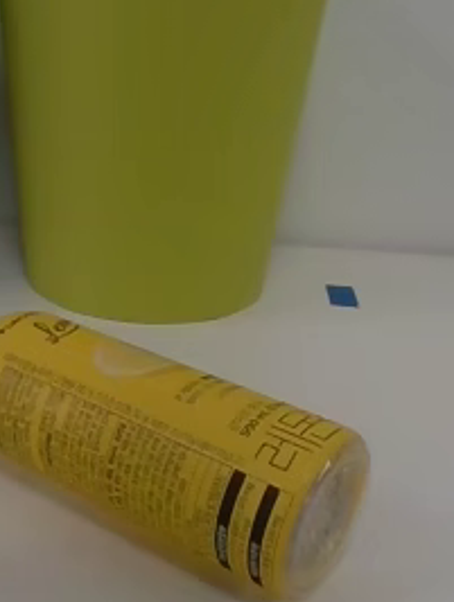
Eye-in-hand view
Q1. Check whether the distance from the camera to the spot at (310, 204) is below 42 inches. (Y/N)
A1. Y.

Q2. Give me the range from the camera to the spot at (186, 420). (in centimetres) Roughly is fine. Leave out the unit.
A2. 31

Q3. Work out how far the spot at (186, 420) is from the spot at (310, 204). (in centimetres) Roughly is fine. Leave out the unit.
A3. 41

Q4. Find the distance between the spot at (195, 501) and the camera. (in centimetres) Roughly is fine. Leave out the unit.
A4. 30

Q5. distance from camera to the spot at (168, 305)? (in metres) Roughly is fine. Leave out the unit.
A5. 0.53

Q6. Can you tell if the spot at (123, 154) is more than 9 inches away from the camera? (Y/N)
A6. Y.

